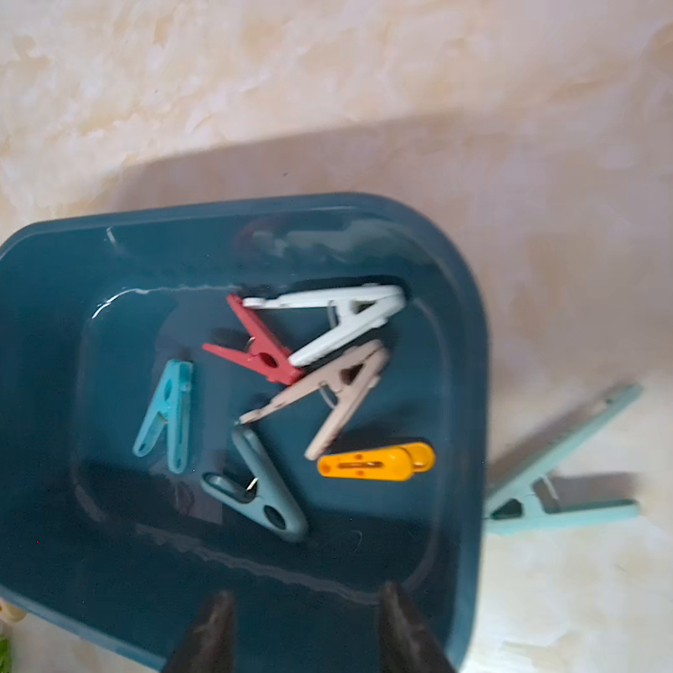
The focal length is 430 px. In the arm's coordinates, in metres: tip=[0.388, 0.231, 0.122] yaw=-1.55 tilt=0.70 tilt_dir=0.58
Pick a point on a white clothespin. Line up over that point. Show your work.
White clothespin: at (365, 305)
Where the gripper would land: (406, 524)
Gap right in the picture ~ -0.016 m
Gap up in the picture ~ 0.092 m
Picture right, in the arm's axes = (cos(yaw), sin(yaw)) = (cos(-1.55), sin(-1.55)) = (0.021, -1.000)
Picture up, in the arm's axes = (-sin(yaw), cos(yaw)) = (1.000, 0.021)
Move = gap right * picture right + gap up * picture up = -0.016 * (0.021, -1.000) + 0.092 * (1.000, 0.021) = (0.092, 0.018) m
New position = tip + move = (0.388, 0.231) + (0.092, 0.018) = (0.480, 0.249) m
Length of the move = sqrt(0.092**2 + 0.018**2) = 0.094 m
Lined up to begin with (within 0.02 m)? 0.094 >= 0.02, so no
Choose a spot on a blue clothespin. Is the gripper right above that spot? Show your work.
Blue clothespin: at (506, 520)
Where the gripper would land: (406, 524)
Gap right in the picture ~ 0.040 m
Gap up in the picture ~ 0.006 m
Picture right, in the arm's axes = (cos(yaw), sin(yaw)) = (cos(-1.55), sin(-1.55)) = (0.021, -1.000)
Picture up, in the arm's axes = (-sin(yaw), cos(yaw)) = (1.000, 0.021)
Move = gap right * picture right + gap up * picture up = 0.040 * (0.021, -1.000) + 0.006 * (1.000, 0.021) = (0.007, -0.040) m
New position = tip + move = (0.388, 0.231) + (0.007, -0.040) = (0.395, 0.191) m
Length of the move = sqrt(0.007**2 + (-0.040)**2) = 0.041 m
Lined up (within 0.02 m)? 0.041 >= 0.02, so no
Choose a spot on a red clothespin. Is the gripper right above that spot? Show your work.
Red clothespin: at (263, 358)
Where the gripper would land: (406, 524)
Gap right in the picture ~ -0.067 m
Gap up in the picture ~ 0.071 m
Picture right, in the arm's axes = (cos(yaw), sin(yaw)) = (cos(-1.55), sin(-1.55)) = (0.021, -1.000)
Picture up, in the arm's axes = (-sin(yaw), cos(yaw)) = (1.000, 0.021)
Move = gap right * picture right + gap up * picture up = -0.067 * (0.021, -1.000) + 0.071 * (1.000, 0.021) = (0.070, 0.068) m
New position = tip + move = (0.388, 0.231) + (0.070, 0.068) = (0.458, 0.299) m
Length of the move = sqrt(0.070**2 + 0.068**2) = 0.098 m
Lined up (within 0.02 m)? 0.098 >= 0.02, so no
